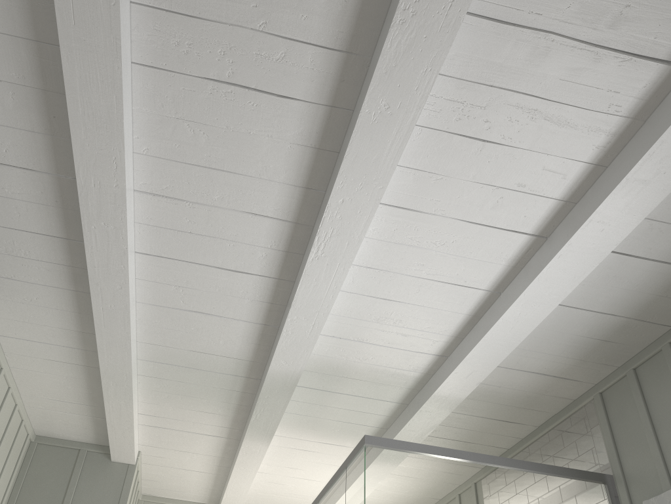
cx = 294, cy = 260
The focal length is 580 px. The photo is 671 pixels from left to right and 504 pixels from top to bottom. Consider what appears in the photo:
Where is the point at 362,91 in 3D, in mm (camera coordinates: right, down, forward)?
(199, -500, 1709)

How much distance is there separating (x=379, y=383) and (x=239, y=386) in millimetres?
787

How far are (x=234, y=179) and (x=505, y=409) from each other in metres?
2.15

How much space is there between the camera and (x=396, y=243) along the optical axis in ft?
7.36

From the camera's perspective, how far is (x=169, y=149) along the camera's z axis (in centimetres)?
197

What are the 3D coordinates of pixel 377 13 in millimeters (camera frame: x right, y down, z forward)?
(222, -660, 1545)

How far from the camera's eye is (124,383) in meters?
3.15

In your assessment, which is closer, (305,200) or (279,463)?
(305,200)

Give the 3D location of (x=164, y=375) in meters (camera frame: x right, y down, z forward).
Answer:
(-0.73, 0.64, 3.25)

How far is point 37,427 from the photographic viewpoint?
158 inches

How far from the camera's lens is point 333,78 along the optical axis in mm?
1706

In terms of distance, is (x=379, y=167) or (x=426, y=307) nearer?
(x=379, y=167)

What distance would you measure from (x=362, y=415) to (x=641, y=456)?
1.43 meters

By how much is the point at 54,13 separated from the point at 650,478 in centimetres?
288

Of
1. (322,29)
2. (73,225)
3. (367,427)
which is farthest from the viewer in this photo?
(367,427)

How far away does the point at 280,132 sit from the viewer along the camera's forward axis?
187 centimetres

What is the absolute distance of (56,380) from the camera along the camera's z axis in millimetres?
3409

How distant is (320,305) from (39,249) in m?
1.21

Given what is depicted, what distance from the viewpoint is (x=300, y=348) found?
2.72 m

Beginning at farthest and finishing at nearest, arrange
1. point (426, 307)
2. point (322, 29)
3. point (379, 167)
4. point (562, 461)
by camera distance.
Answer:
point (562, 461) > point (426, 307) > point (379, 167) > point (322, 29)

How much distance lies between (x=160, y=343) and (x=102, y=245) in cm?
88

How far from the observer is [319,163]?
1.96 metres
